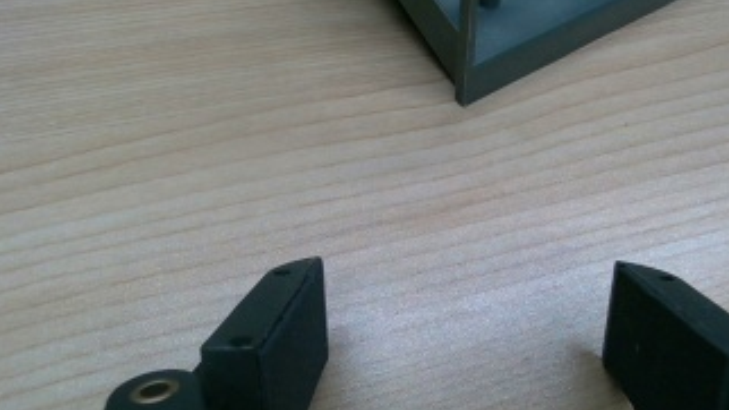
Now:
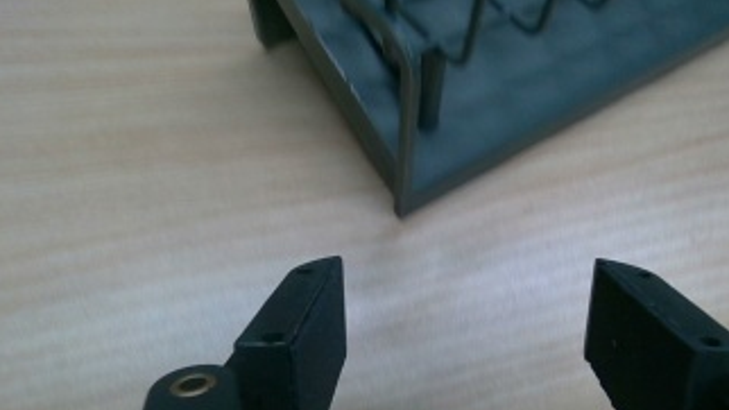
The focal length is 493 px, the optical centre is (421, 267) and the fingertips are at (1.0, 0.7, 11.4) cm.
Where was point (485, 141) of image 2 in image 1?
[553, 17]
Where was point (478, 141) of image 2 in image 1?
[546, 17]
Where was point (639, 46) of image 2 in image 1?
out of view
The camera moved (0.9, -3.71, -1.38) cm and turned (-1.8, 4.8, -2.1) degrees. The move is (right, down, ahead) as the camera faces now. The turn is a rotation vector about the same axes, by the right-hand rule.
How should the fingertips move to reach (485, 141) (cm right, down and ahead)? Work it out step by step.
In image 1: (553, 17)
Lens distortion: small
Without the rotation = (553, 17) rotated by (1.8, -4.8, 2.1) degrees = (521, 7)
Disparity in y = 7 − 141 = -134 px
Pixels from centre = 7 − 267 = -260 px
Depth = (focal length × move down − pixels from centre × move ahead) / disparity = (493 × (-3.71) − (-260) × (-1.38)) / (-134) = (-1829.03 − 358.8) / (-134) = -2187.83 / (-134) = 16.3 cm
Right of the camera = (x − centre x) × depth / focal length = (485 − 421) × 16.3 / 493 = 2.1 cm
Down from the camera = (y − centre y) × depth / focal length = (141 − 267) × 16.3 / 493 = -4.2 cm
Offset = (right, down, depth) − fingertips = (2.1, -4.2, 16.3) − (1.0, 0.7, 11.4) = (1.1, -4.9, 4.9) cm
Between the fingers? no
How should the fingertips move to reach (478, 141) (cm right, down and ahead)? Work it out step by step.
In image 1: (546, 17)
Lens distortion: small
Without the rotation = (546, 17) rotated by (1.8, -4.8, 2.1) degrees = (514, 6)
Disparity in y = 6 − 141 = -135 px
Pixels from centre = 6 − 267 = -261 px
Depth = (focal length × move down − pixels from centre × move ahead) / disparity = (493 × (-3.71) − (-261) × (-1.38)) / (-135) = (-1829.03 − 360.18) / (-135) = -2189.21 / (-135) = 16.2 cm
Right of the camera = (x − centre x) × depth / focal length = (478 − 421) × 16.2 / 493 = 1.9 cm
Down from the camera = (y − centre y) × depth / focal length = (141 − 267) × 16.2 / 493 = -4.1 cm
Offset = (right, down, depth) − fingertips = (1.9, -4.1, 16.2) − (1.0, 0.7, 11.4) = (0.9, -4.8, 4.8) cm
Between the fingers? no
